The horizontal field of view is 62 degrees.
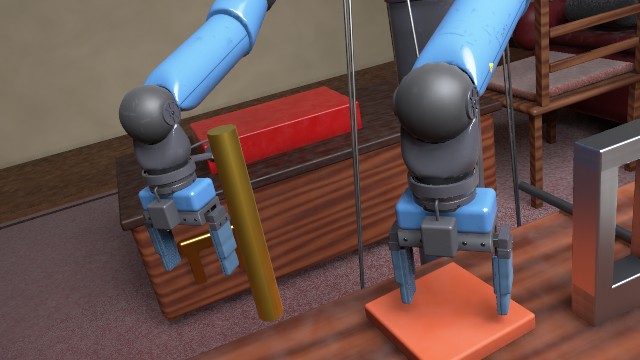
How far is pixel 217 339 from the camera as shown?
1842mm

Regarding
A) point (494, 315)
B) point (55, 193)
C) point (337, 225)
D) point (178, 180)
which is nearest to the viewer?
point (494, 315)

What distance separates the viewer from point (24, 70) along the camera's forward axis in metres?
4.157

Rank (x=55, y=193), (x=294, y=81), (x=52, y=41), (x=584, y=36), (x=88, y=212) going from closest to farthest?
(x=584, y=36) → (x=88, y=212) → (x=55, y=193) → (x=52, y=41) → (x=294, y=81)

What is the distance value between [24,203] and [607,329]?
3676mm

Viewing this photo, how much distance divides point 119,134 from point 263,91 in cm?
131.9

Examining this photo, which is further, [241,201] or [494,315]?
[494,315]

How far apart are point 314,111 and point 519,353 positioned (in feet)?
5.117

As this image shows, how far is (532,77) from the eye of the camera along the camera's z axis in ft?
7.422

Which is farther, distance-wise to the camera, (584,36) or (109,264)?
(584,36)

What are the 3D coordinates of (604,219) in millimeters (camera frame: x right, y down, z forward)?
(281, 39, 526)

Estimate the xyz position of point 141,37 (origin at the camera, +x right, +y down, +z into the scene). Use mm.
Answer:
(-1472, -1175, 4385)

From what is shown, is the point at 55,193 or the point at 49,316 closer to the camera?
the point at 49,316

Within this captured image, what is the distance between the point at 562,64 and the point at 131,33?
3479 millimetres

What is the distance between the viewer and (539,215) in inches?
86.09

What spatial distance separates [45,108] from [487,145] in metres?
3.626

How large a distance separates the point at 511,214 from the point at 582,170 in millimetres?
1803

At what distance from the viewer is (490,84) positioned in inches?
90.69

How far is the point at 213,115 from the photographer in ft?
15.191

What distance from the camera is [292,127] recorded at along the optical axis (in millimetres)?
1996

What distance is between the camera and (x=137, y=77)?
4.474m

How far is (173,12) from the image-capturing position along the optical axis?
4.412 meters

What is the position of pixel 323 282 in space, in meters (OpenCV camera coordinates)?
(0.013, 0.392, 2.035)
